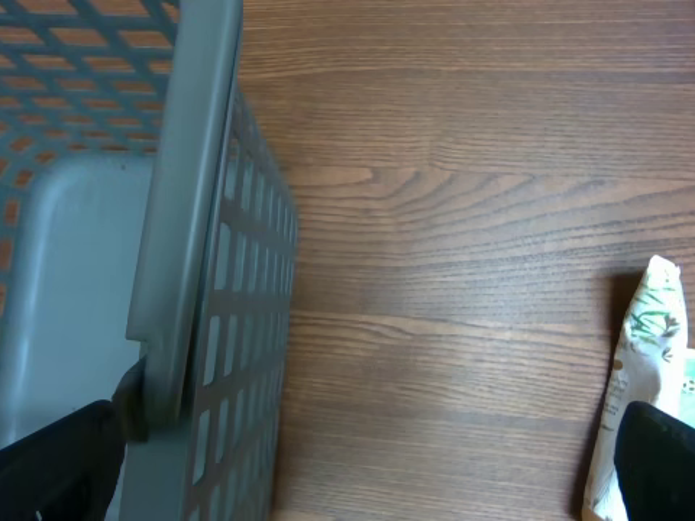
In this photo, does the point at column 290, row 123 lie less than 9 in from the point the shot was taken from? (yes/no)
No.

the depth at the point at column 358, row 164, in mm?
399 mm.

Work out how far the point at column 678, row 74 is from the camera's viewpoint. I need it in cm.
37.0 cm.

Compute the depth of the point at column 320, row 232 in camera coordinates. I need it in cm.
39.8 cm.

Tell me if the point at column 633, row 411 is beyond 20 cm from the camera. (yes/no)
No.

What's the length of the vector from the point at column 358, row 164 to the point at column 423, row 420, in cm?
21.6 cm.

